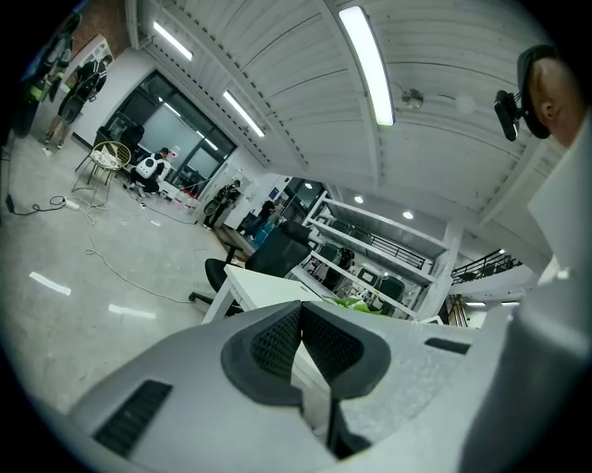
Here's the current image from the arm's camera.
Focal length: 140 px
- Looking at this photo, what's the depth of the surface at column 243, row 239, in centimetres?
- Approximately 393 cm.
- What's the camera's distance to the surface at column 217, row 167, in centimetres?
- Approximately 366 cm.
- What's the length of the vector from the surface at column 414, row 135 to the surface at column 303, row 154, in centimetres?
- Approximately 241 cm.
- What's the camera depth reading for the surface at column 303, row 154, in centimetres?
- Approximately 312 cm.
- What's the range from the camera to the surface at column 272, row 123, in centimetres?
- Approximately 237 cm.
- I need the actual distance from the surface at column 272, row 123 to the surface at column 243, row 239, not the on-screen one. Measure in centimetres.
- Approximately 307 cm.
